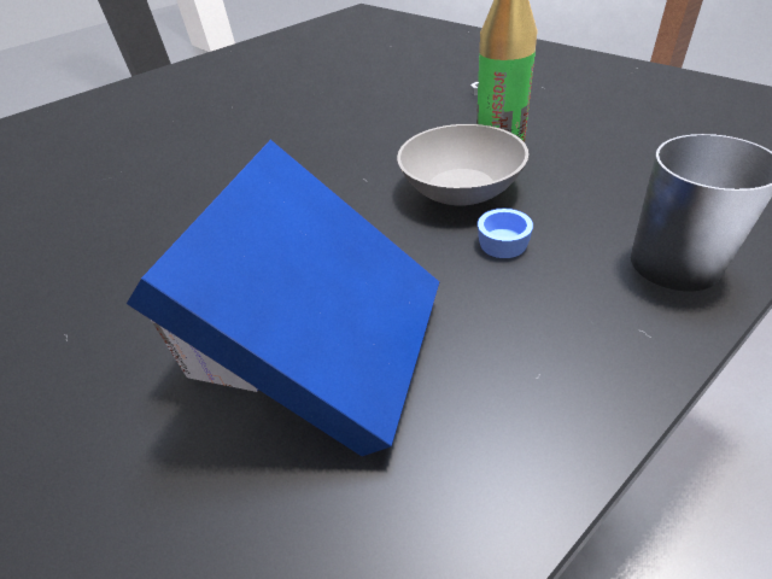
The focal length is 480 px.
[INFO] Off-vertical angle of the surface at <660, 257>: 3°
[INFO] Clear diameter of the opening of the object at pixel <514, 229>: 0.04 m
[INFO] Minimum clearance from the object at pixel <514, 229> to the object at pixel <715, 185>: 0.08 m
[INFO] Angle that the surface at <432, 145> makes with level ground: 61°
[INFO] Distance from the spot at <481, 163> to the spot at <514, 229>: 0.11 m
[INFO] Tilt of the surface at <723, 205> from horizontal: 87°
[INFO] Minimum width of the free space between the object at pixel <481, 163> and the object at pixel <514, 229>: 0.02 m
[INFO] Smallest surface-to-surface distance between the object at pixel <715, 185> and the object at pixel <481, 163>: 0.11 m
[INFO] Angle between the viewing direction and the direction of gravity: 47°
